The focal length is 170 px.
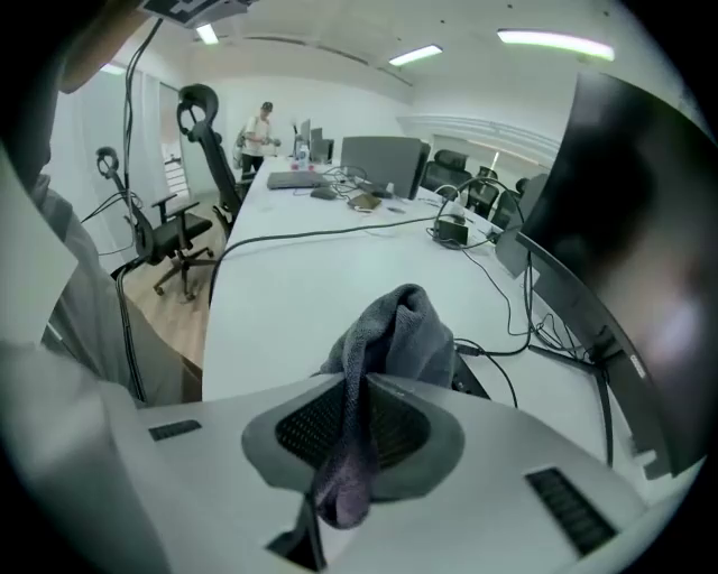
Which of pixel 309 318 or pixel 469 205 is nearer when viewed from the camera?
pixel 309 318

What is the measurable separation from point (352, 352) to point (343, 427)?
0.174 feet

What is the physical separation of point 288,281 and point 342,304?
0.082 m

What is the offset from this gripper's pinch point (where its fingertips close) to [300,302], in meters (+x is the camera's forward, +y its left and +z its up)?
(0.093, 0.064, 0.038)

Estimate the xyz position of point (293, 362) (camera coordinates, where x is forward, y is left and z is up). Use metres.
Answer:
(0.146, 0.061, -0.068)

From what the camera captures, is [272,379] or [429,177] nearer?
[272,379]

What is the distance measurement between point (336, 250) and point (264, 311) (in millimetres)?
164

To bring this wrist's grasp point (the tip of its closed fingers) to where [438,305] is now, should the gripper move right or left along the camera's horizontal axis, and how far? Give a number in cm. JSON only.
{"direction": "right", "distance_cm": 12.2}

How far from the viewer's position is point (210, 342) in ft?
0.456

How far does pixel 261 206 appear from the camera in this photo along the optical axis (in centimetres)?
42.1

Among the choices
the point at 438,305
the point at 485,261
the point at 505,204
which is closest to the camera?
the point at 438,305

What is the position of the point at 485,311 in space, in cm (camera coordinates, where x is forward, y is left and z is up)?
(23.7, -20.6, -3.5)

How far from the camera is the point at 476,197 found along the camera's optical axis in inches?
77.19

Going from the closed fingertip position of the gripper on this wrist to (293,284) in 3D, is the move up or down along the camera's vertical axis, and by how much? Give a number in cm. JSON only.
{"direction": "up", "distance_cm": 6.1}

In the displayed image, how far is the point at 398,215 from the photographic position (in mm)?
497

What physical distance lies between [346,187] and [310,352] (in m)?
0.740

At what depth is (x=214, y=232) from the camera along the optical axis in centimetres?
174.0

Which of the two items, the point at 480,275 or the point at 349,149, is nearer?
the point at 480,275

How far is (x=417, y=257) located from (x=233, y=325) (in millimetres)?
321

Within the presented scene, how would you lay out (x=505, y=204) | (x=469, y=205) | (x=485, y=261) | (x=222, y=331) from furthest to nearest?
(x=469, y=205) → (x=505, y=204) → (x=485, y=261) → (x=222, y=331)

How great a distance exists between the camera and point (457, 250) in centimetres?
38.4

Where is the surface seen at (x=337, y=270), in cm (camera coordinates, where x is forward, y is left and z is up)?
(25.4, 3.3, 2.9)

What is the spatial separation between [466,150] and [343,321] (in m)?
4.505

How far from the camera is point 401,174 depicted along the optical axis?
1.972 ft

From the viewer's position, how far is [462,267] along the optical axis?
1.073ft

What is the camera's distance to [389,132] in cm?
341.8

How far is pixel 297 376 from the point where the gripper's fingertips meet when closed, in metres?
0.061
